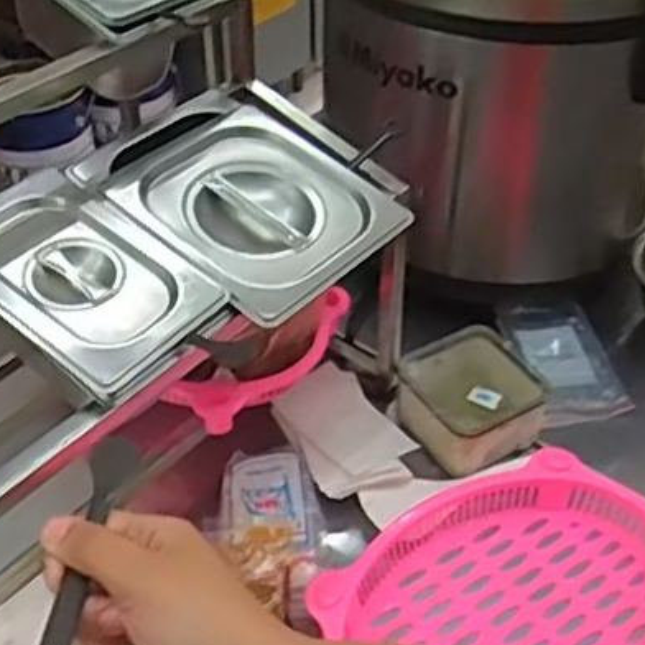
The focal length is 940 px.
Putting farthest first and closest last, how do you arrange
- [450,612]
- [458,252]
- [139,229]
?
[458,252], [450,612], [139,229]

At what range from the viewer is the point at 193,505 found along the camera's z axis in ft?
3.02

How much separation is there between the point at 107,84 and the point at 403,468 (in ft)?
1.31

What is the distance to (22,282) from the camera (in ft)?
2.00

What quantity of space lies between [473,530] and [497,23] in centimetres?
41.5

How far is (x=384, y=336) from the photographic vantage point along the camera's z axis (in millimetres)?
855

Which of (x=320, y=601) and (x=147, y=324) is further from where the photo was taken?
(x=320, y=601)

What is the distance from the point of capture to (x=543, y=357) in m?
0.92

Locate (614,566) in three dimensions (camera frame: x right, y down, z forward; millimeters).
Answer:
(229, 191, 752)

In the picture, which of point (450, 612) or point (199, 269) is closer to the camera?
point (199, 269)

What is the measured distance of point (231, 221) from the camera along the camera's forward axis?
712 millimetres

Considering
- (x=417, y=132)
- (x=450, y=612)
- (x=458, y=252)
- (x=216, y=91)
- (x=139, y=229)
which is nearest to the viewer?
(x=139, y=229)

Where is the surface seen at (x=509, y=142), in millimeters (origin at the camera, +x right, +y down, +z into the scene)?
(176, -169, 877)

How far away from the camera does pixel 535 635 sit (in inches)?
28.01

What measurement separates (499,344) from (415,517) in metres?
0.19

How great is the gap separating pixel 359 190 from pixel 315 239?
58 mm

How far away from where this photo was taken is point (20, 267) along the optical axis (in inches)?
24.27

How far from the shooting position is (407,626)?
2.323ft

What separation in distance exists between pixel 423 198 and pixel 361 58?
16.3 centimetres

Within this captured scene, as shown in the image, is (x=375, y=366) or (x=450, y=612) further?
(x=375, y=366)

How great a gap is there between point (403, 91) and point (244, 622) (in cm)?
59.4

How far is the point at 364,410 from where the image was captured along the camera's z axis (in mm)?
850

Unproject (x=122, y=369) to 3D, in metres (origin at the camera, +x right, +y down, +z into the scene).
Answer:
(-0.120, 0.028, 0.569)
